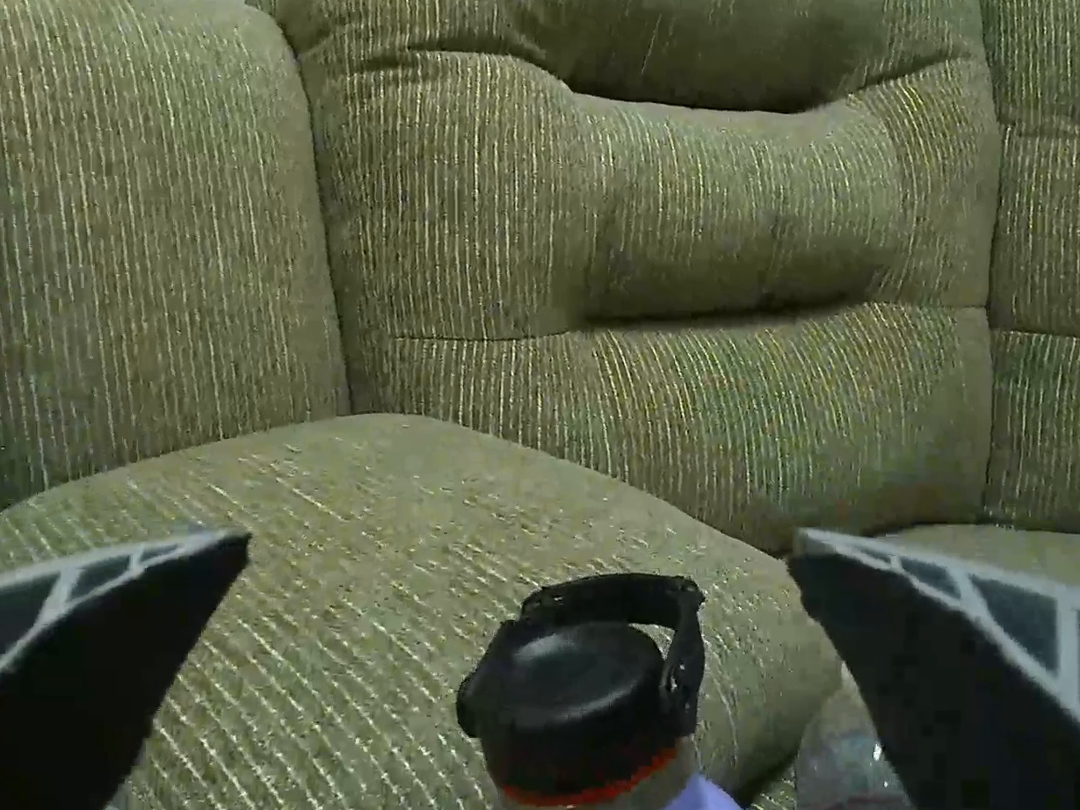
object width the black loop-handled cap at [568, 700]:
2.3 in
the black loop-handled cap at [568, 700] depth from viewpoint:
7.5 in
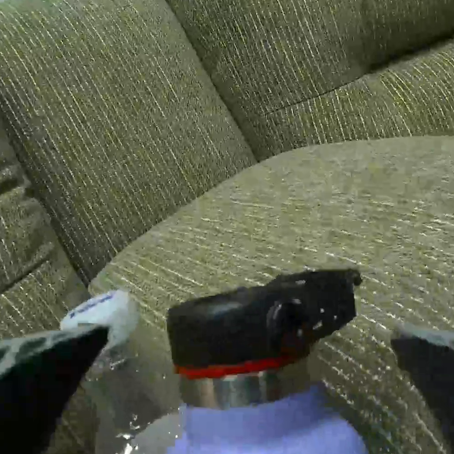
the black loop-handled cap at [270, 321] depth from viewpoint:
5.2 in
